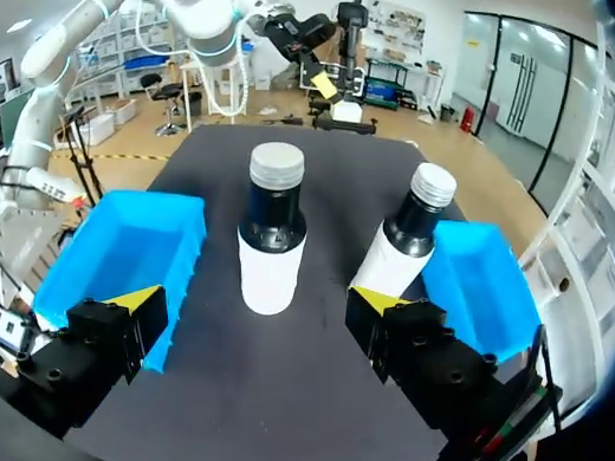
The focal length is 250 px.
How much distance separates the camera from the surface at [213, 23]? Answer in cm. 32.2 centimetres
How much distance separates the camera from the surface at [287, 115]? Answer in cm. 273.8 centimetres
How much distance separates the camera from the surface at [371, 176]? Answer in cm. 54.8 centimetres
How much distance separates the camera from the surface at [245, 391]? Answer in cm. 22.0 centimetres
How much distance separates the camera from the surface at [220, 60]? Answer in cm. 43.7 centimetres
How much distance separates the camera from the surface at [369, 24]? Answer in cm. 300.9 centimetres
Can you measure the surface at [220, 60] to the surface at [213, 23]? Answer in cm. 11.7 centimetres
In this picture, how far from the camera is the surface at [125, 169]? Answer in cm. 164.6 centimetres
